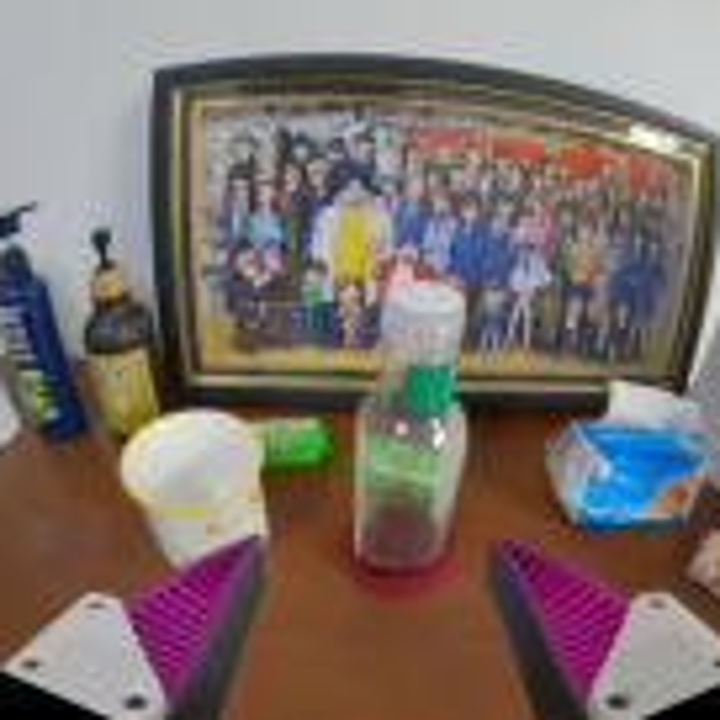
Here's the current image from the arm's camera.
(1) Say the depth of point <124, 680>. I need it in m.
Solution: 0.063m
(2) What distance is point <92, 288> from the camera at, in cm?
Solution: 35.1cm
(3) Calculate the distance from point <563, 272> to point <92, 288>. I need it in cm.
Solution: 44.4cm
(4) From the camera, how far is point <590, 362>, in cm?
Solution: 46.4cm
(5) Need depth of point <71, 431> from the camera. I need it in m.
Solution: 0.405m
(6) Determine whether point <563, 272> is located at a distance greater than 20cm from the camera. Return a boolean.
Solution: True
